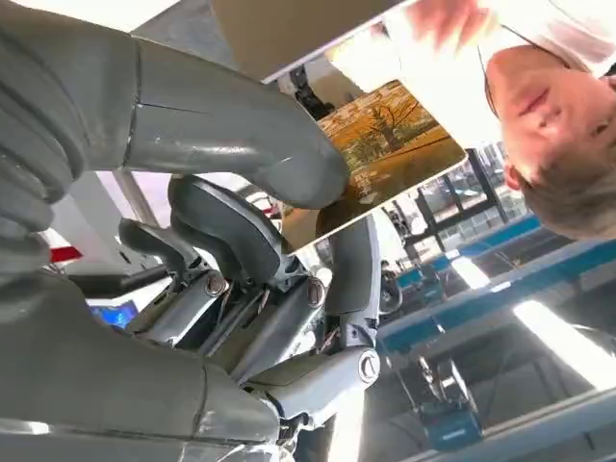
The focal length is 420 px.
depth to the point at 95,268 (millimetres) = 1315
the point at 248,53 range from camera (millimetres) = 237
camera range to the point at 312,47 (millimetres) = 227
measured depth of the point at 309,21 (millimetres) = 229
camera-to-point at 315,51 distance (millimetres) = 227
